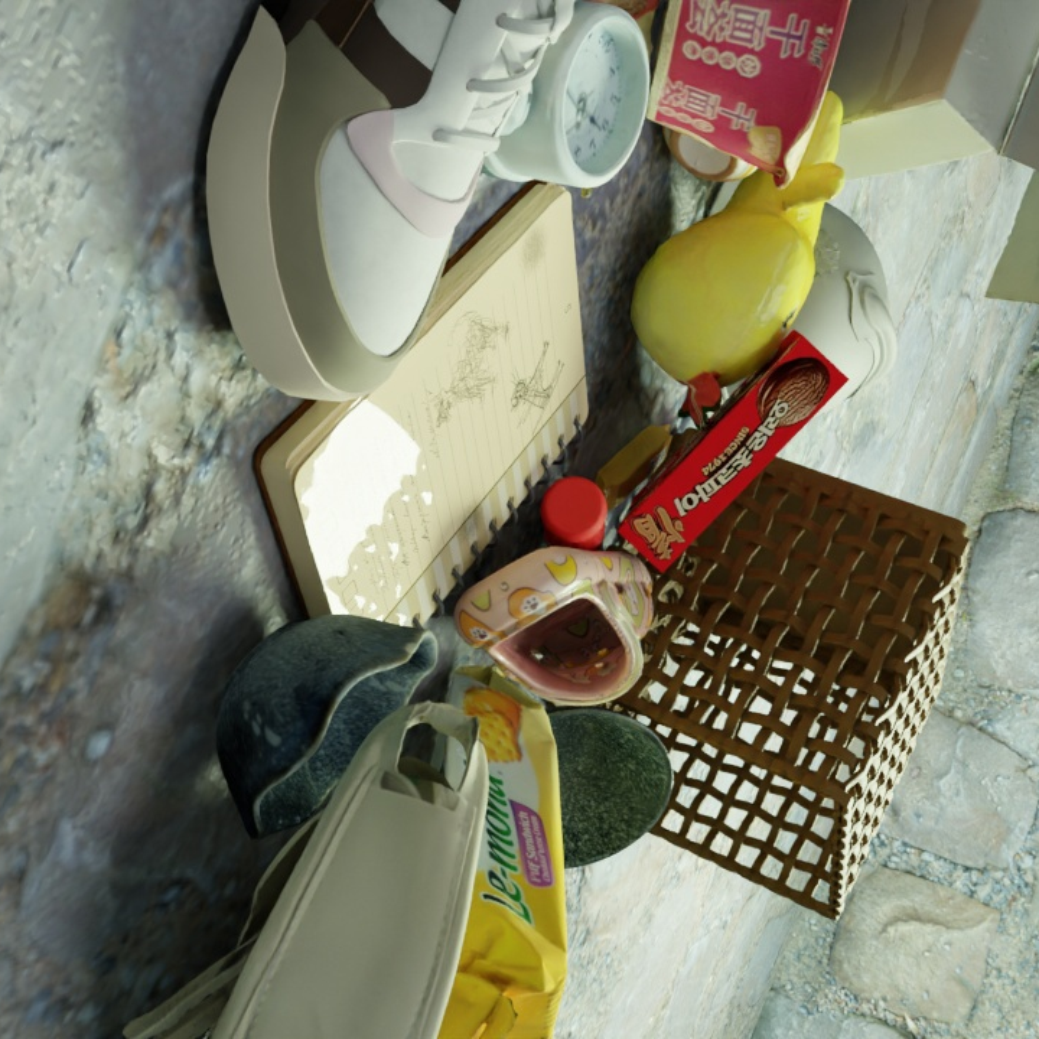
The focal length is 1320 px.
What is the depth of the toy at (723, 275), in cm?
79.0
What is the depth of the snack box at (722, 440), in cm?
81.2
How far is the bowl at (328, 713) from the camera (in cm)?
55.7
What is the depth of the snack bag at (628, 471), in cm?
87.0
